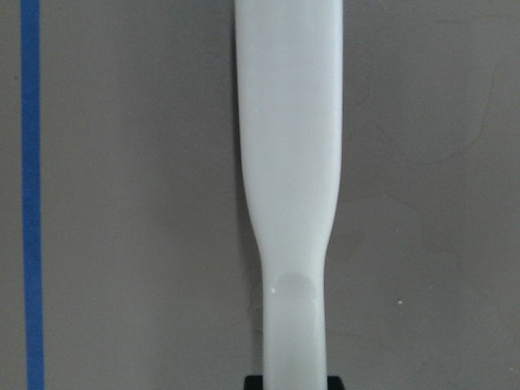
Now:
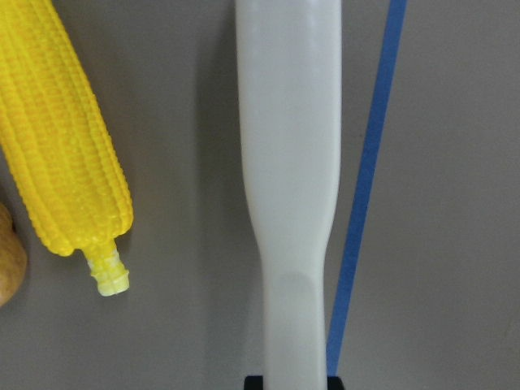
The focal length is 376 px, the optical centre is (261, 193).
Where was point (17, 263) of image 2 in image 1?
out of view
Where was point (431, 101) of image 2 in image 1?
[89, 25]
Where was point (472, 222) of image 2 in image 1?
[173, 170]
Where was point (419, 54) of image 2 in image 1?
out of view
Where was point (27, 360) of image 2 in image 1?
out of view
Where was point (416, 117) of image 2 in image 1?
[75, 47]
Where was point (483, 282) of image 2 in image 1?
[204, 247]
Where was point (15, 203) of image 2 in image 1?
out of view
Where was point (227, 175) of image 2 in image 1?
out of view
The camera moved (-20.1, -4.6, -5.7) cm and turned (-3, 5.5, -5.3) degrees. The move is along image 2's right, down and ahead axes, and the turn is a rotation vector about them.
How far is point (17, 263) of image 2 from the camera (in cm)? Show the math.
In image 1: out of view, so can't triangulate
Estimated depth ≈ 22.4 cm
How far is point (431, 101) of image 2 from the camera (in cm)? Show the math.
In image 1: (89, 25)
Lens distortion: small
Without the rotation = (89, 25) rotated by (3, -5.5, 5.3) degrees = (57, -27)
Parallax in x = 57 − 431 = -374 px
Pixels from centre = 57 − 261 = -204 px
Depth = (focal length × move right − pixels from centre × move ahead) / parallax = (376 × (-20.1) − (-204) × (-5.7)) / (-374) = (-7557.6 − 1162.8) / (-374) = -8720.4 / (-374) = 23.3 cm
